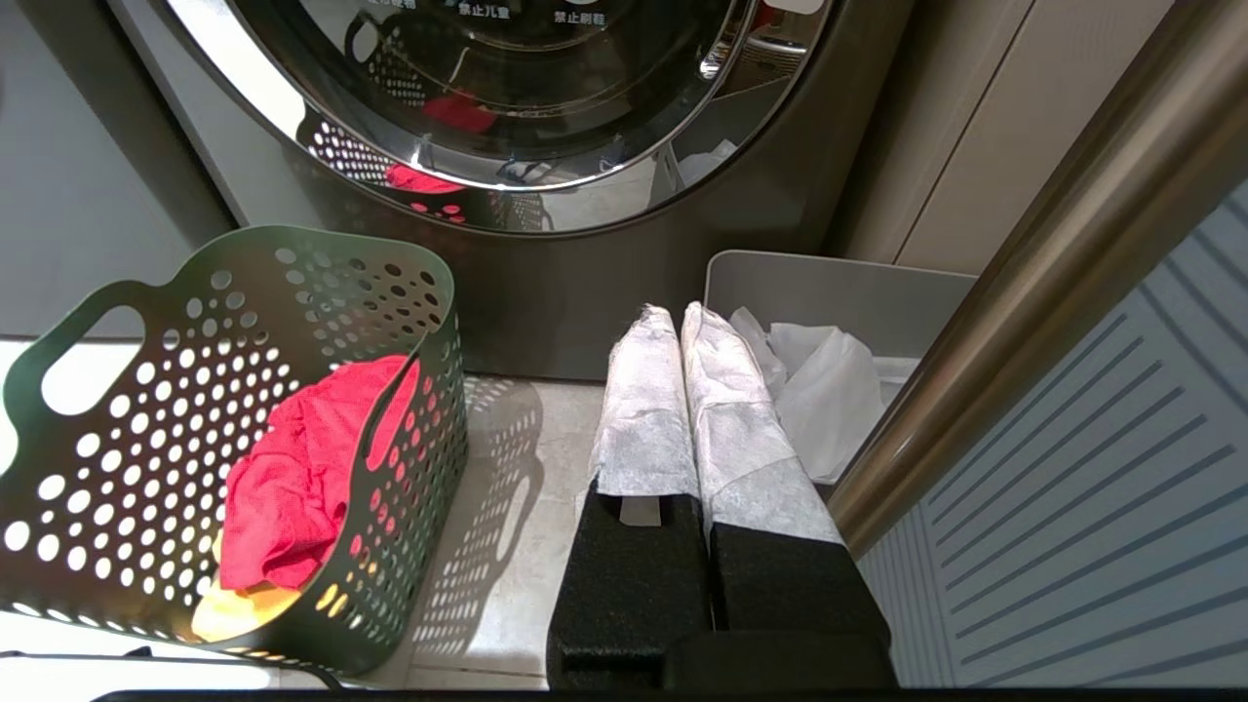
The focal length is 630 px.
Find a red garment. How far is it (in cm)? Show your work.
Pixel: (288, 481)
Edges: (253, 585), (333, 371)
Span in pixels = √((333 − 253)² + (585 − 371)²) = 228 px
Actual span ≈ 24.6 cm
Depth = focal length × actual span ÷ span in pixels = 630 × 24.6 ÷ 228 = 68.0 cm
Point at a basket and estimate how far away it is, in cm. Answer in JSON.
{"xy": [292, 300], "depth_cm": 72.0}
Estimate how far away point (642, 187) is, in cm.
62.2
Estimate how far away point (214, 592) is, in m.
0.673
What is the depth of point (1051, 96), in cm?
50.4
